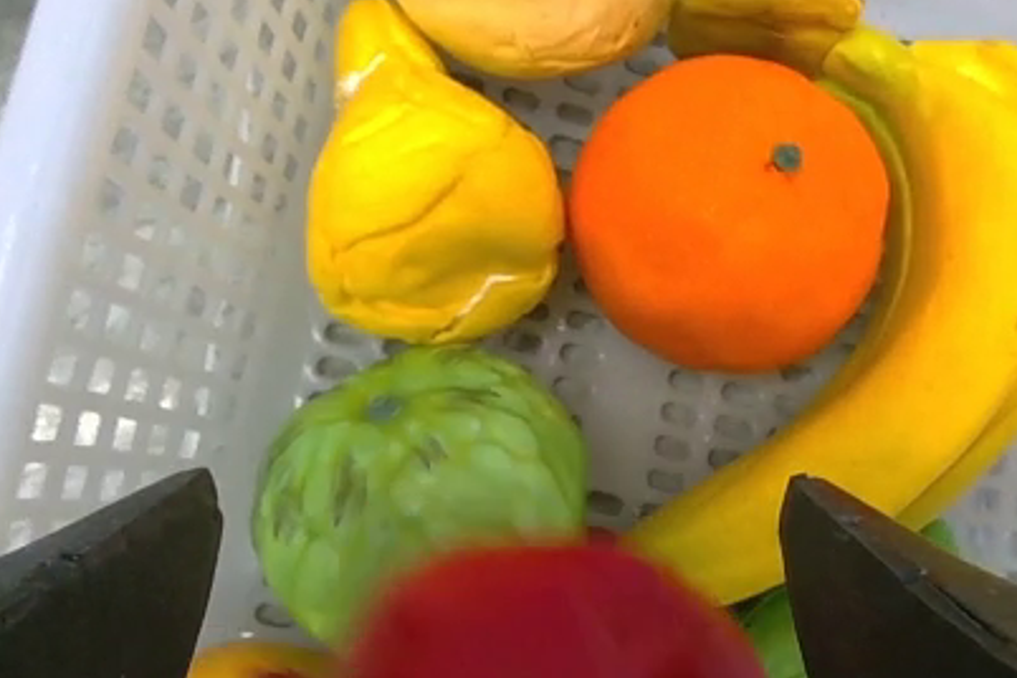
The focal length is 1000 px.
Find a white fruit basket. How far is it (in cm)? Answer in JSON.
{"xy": [56, 208], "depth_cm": 16.6}
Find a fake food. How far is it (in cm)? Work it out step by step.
Pixel: (423, 196)
Edge pixels: (319, 155), (563, 201)
Size in the image = √((563 − 319)² + (201 − 155)²) = 248 px
Real size ≈ 5.6 cm
Distance from the camera = focal length × real size ÷ size in the image = 1000 × 5.6 ÷ 248 = 22.6 cm
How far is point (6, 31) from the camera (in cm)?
26.5
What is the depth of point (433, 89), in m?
0.223
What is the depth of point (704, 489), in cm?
23.3
